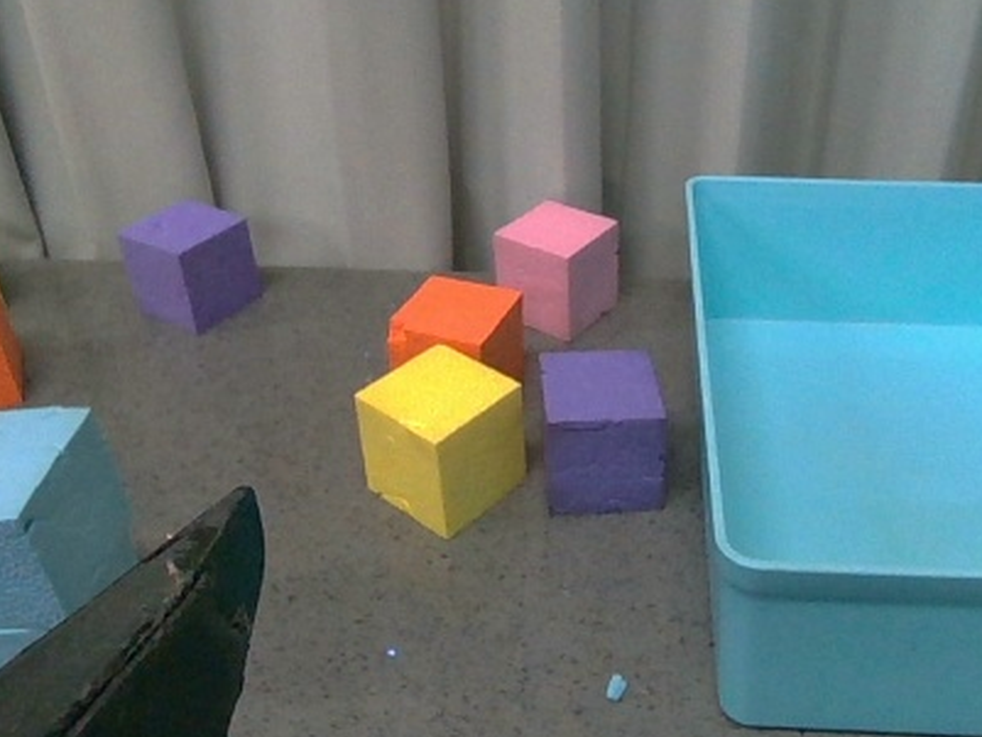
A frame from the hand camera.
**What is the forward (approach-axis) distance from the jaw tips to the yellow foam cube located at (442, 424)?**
Approximately 286 mm.

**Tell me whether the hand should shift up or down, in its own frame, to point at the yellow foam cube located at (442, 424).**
Down.

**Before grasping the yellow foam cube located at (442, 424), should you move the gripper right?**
No.

